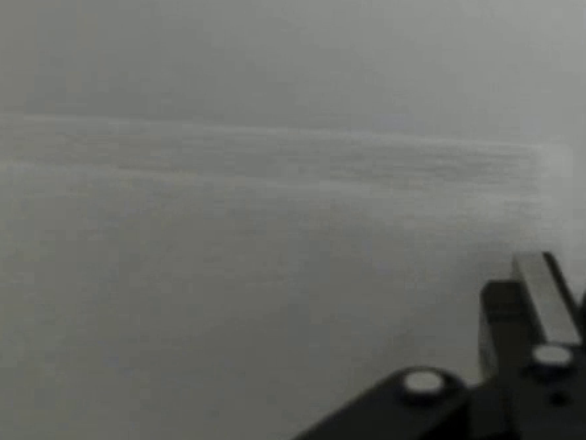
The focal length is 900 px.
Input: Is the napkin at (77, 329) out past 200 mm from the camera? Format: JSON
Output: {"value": false}
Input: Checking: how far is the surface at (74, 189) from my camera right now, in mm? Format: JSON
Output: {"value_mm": 162}
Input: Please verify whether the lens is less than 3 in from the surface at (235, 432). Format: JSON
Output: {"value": false}
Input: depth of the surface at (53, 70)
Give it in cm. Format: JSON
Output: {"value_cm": 15.9}
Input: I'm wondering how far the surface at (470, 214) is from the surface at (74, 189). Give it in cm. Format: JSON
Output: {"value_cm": 7.0}
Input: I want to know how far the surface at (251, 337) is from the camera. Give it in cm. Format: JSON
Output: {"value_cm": 16.4}
